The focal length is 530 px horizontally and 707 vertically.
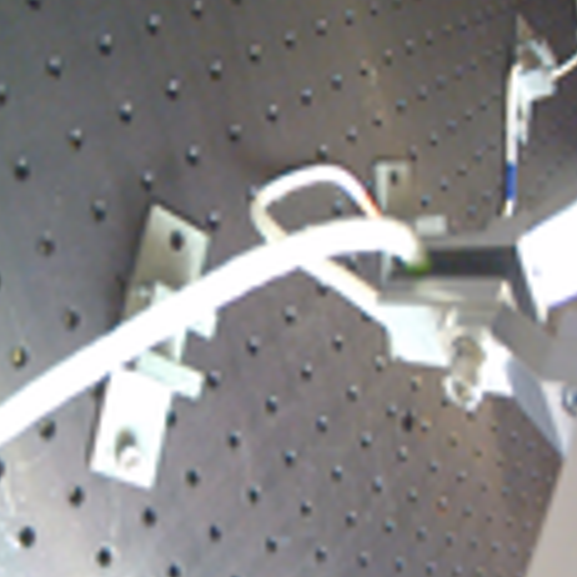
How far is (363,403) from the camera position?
0.997ft

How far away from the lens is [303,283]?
0.914ft

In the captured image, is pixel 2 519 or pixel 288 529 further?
pixel 288 529

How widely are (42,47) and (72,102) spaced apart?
0.072 feet

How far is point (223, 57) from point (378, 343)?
15.1 centimetres

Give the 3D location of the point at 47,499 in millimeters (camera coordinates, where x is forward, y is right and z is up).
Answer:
(197, -98, -64)

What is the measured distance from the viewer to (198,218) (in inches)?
9.53

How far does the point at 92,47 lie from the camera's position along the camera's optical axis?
21.2cm

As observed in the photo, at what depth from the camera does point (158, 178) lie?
0.230 m

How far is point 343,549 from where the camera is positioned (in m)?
0.293

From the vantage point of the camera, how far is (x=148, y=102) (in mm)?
227

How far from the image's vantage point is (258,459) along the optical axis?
0.260 metres

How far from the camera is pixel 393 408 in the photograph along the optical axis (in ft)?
1.052

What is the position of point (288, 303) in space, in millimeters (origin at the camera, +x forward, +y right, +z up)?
(272, 0, -6)

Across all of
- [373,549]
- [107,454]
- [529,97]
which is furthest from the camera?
[529,97]

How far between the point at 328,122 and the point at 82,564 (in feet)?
0.689

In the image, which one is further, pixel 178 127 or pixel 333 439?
pixel 333 439

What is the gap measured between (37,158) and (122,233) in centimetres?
4.4

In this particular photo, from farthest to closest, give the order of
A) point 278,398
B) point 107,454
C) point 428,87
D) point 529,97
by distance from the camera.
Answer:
1. point 529,97
2. point 428,87
3. point 278,398
4. point 107,454

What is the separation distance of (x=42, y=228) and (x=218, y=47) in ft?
0.352

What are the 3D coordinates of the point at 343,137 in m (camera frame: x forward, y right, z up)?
(0.297, 0.031, 0.064)

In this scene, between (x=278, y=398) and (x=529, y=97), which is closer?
(x=278, y=398)

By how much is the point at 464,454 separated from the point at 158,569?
232mm
